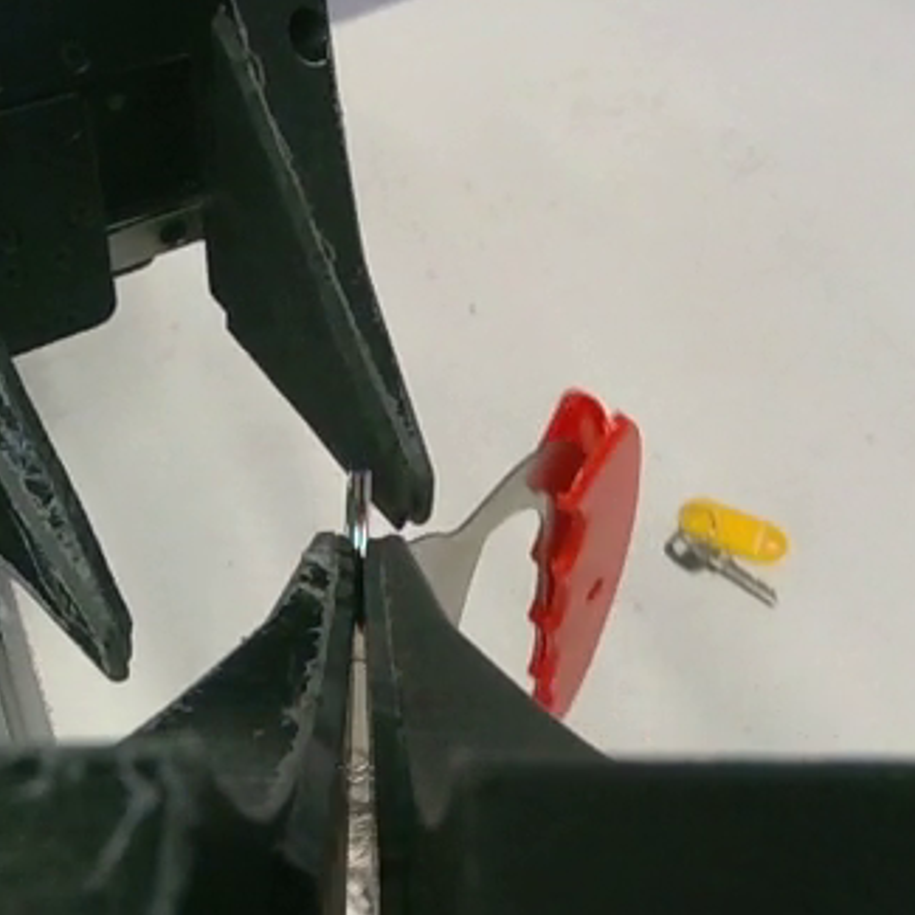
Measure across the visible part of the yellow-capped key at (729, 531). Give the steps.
Physical size ≈ 5.0 cm
Edges: (678, 514), (787, 552)
Size in pixels = √((787 − 678)² + (552 − 514)²) = 115 px
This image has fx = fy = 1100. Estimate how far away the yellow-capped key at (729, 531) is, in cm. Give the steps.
Distance from the camera = focal length × physical size ÷ size in pixels = 1100 × 5.0 ÷ 115 = 47.8 cm
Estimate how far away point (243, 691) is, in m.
0.090
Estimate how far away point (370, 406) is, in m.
0.175
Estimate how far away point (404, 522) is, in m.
0.181
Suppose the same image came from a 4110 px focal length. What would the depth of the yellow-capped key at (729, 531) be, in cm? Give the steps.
Distance from the camera = focal length × physical size ÷ size in pixels = 4110 × 5.0 ÷ 115 = 178.7 cm
